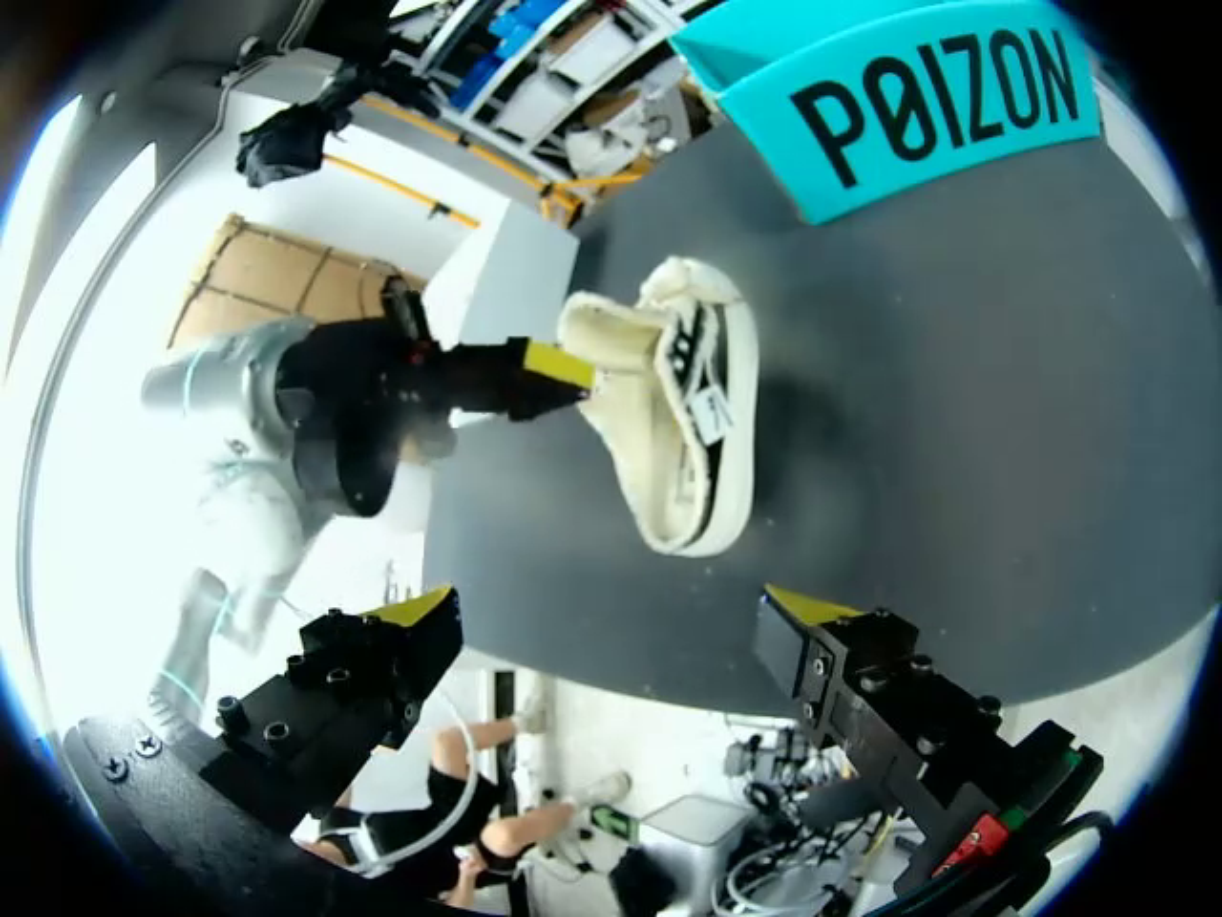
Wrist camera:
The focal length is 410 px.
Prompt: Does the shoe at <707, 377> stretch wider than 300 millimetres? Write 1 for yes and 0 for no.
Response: 0

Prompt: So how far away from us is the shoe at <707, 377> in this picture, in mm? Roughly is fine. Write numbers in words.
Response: two hundred seventy-one millimetres

